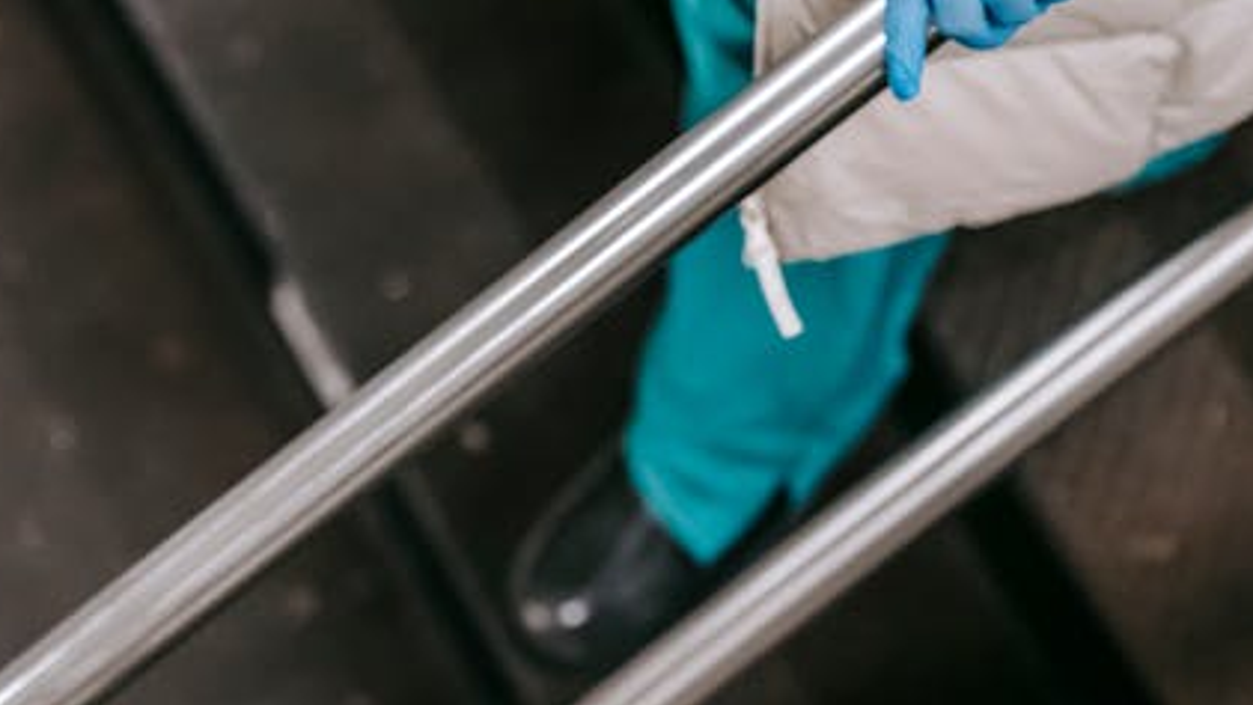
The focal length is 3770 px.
**Question:** Depth reading at the black shoe at <608, 572>?
**Answer:** 2.65 m

